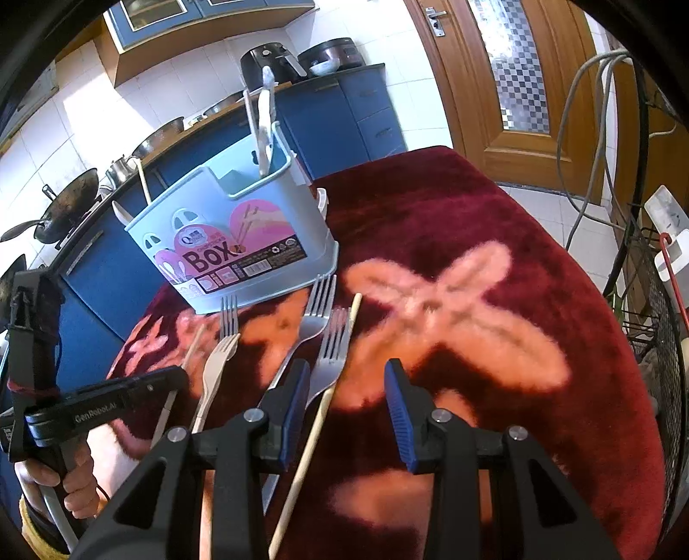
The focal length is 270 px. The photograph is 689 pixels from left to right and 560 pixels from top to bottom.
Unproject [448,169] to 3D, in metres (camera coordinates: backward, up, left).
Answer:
(-0.313, 0.177, -0.141)

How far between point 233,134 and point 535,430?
904mm

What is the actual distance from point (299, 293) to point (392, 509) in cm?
19.0

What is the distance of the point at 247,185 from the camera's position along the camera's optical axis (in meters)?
0.229

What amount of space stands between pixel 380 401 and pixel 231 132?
2.755ft

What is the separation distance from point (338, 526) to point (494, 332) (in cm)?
13.4

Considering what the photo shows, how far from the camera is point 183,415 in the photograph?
0.574 feet

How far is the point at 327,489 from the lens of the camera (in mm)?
109

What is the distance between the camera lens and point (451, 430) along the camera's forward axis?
72 millimetres

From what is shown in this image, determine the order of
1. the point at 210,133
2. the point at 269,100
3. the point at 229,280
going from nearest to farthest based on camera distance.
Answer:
the point at 269,100 < the point at 229,280 < the point at 210,133

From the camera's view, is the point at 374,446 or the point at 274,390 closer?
the point at 274,390

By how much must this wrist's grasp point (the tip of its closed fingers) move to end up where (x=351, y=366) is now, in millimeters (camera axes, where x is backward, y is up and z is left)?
(-28, -4, -2)

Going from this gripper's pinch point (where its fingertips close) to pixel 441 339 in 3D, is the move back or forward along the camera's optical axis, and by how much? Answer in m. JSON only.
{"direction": "forward", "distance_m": 0.019}

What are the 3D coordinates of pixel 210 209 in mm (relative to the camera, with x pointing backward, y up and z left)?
(-184, 72, 109)

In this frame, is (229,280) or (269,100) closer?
(269,100)

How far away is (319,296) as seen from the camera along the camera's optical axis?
0.213 metres

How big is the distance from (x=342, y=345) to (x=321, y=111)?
3.457 ft

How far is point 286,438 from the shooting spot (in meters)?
0.071

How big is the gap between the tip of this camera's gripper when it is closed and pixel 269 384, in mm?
70

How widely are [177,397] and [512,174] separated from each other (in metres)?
1.586

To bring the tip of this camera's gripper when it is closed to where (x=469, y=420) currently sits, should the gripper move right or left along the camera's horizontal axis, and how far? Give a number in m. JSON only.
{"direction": "right", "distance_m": 0.058}

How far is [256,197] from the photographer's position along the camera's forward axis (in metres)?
0.183

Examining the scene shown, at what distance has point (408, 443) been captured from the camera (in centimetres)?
7.4

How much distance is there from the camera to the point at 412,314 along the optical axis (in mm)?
172

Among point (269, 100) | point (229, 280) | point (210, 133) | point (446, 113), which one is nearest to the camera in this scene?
point (269, 100)

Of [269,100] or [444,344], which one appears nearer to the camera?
[444,344]

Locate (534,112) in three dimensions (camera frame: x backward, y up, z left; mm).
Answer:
(-774, 896, -905)
